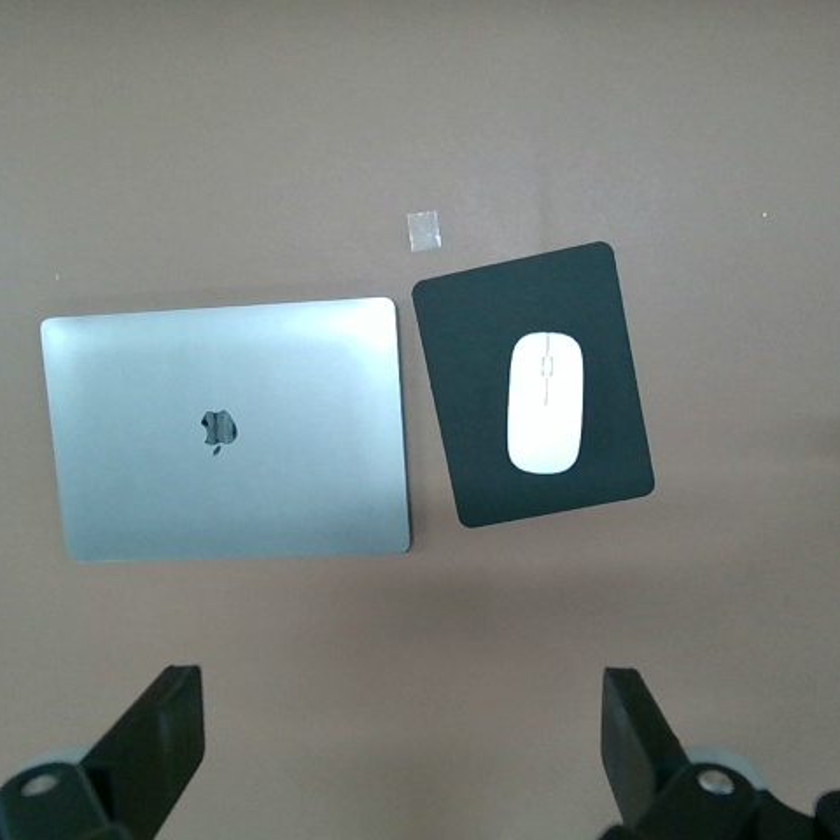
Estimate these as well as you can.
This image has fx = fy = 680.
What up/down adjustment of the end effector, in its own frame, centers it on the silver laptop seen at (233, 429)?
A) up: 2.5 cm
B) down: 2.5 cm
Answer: A
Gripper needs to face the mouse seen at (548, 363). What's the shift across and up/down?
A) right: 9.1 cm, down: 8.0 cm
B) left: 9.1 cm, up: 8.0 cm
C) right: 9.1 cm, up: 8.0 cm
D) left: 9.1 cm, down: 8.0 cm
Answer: C
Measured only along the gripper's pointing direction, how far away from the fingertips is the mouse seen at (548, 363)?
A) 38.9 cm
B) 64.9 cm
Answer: A
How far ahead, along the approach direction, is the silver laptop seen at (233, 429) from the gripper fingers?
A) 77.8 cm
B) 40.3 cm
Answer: B
